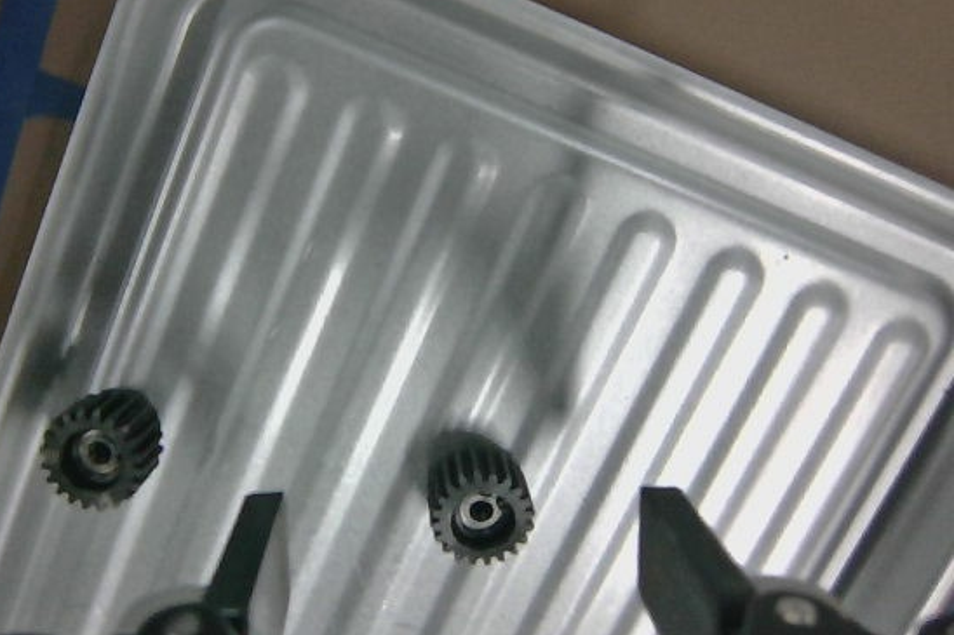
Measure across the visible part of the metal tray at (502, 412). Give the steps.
Real size ≈ 19.0 cm
Opposite edges: (32, 254), (863, 533)
Apparent size = √((863 - 32)² + (533 - 254)²) = 877 px
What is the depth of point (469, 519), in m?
0.17
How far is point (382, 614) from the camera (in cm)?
18.3
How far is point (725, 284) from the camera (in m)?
0.17
